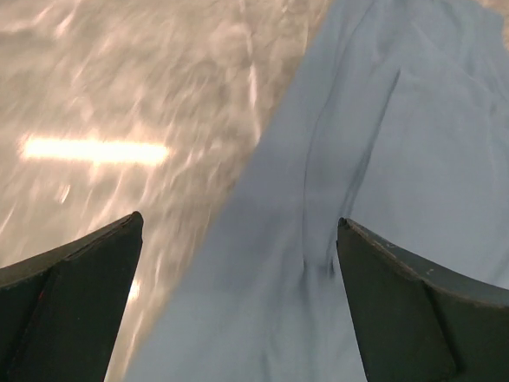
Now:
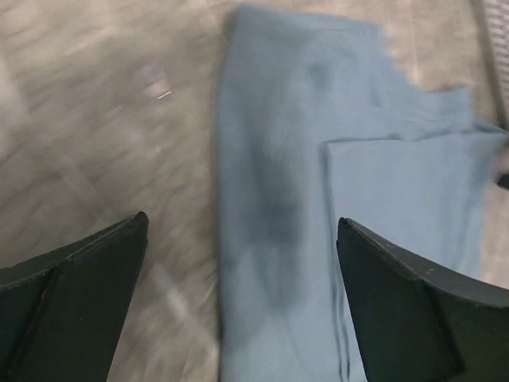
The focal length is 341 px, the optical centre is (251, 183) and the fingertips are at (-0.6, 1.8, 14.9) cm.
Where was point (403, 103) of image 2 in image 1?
[507, 94]
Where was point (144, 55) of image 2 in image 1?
out of view
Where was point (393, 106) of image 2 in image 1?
[486, 84]
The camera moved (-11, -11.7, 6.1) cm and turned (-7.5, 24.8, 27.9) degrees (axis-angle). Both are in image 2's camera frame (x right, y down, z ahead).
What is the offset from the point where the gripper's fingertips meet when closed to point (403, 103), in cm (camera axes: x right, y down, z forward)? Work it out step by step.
Same point in image 1: (507, 94)
Lens distortion: small
Corrected for the turn = (507, 94) rotated by (7.5, -24.8, -27.9) degrees = (267, -2)
Parallax in x = 267 - 403 = -136 px
Pixels from centre = 267 - 251 = 16 px
Depth = (focal length · move right - pixels from centre · move ahead) / parallax = (341 · (-11) - 16 · 6.1) / (-136) = (-3751 - 97.6) / (-136) = -3848.6 / (-136) = 28.3 cm
Right of the camera = (x - centre x) · depth / focal length = (403 - 251) · 28.3 / 341 = 12.6 cm
Down from the camera = (y - centre y) · depth / focal length = (103 - 183) · 28.3 / 341 = -6.6 cm
Offset = (right, down, depth) - fingertips = (12.6, -6.6, 28.3) - (-0.6, 1.8, 14.9) = (13.2, -8.4, 13.4) cm
Is that point where the fingertips would close? no
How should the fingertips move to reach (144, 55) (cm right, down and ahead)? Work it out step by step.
Same point in image 1: out of view, so can't triangulate
Depth ≈ 15.4 cm
Right of the camera = (x - centre x) · depth / focal length = (144 - 251) · 15.4 / 341 = -4.8 cm
Down from the camera = (y - centre y) · depth / focal length = (55 - 183) · 15.4 / 341 = -5.8 cm
Offset = (right, down, depth) - fingertips = (-4.8, -5.8, 15.4) - (-0.6, 1.8, 14.9) = (-4.2, -7.6, 0.5) cm
Is that point where the fingertips would close? no
